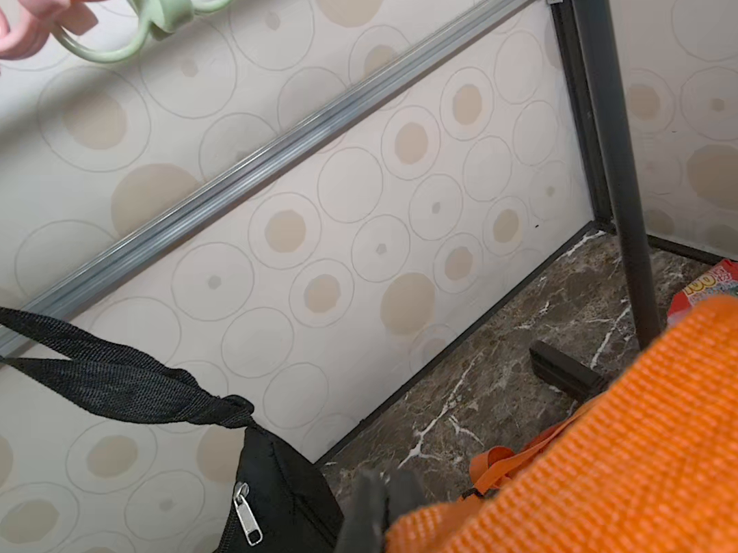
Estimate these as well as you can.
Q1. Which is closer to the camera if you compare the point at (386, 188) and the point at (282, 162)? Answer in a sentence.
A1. Of the point at (386, 188) and the point at (282, 162), the camera is closer to the point at (282, 162).

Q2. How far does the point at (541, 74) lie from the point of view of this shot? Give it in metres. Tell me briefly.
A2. The point at (541, 74) is at a depth of 0.740m.

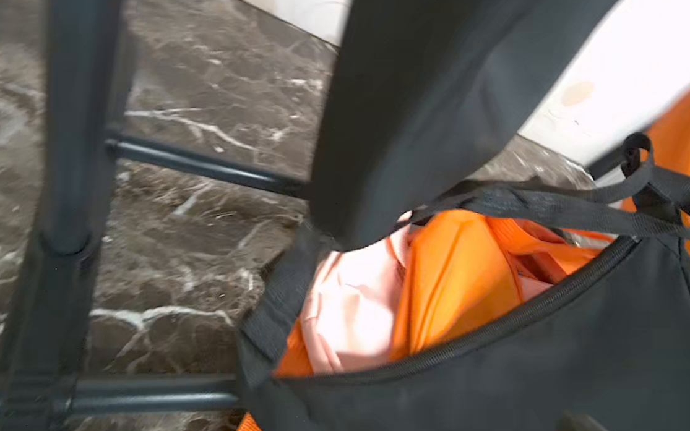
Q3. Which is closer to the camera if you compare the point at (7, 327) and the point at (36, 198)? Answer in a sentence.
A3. Of the point at (7, 327) and the point at (36, 198), the camera is closer to the point at (7, 327).

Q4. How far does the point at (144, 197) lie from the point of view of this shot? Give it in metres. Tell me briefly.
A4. The point at (144, 197) is at a depth of 0.312m.

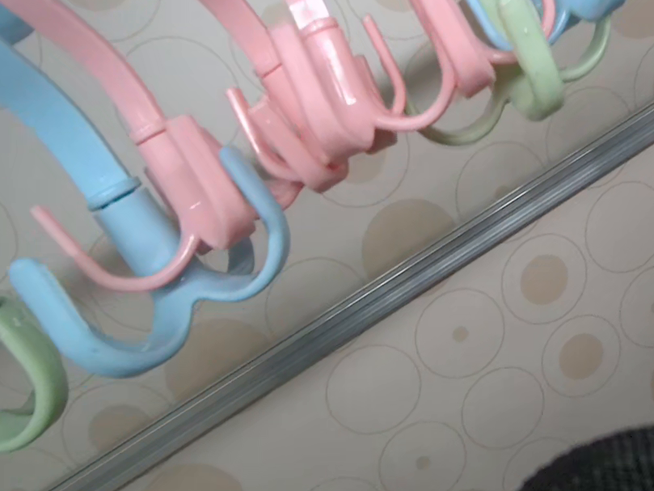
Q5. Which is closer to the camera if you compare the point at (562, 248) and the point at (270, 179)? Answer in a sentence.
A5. Of the point at (562, 248) and the point at (270, 179), the camera is closer to the point at (270, 179).

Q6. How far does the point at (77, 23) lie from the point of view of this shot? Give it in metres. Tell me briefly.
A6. The point at (77, 23) is at a depth of 0.162m.

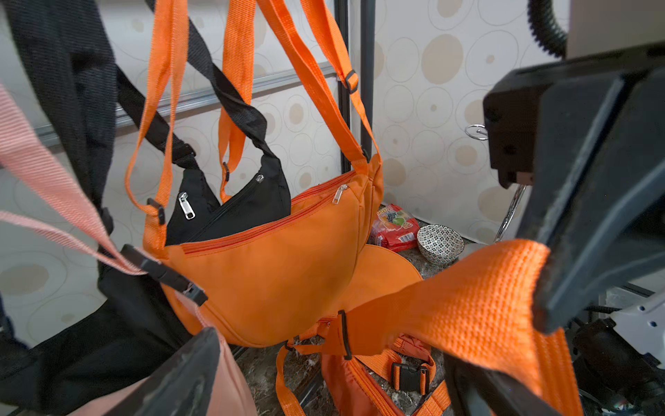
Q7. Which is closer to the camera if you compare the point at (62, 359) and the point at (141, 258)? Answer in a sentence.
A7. Of the point at (62, 359) and the point at (141, 258), the camera is closer to the point at (141, 258).

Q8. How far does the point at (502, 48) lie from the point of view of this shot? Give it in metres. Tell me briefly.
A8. The point at (502, 48) is at a depth of 0.525m.

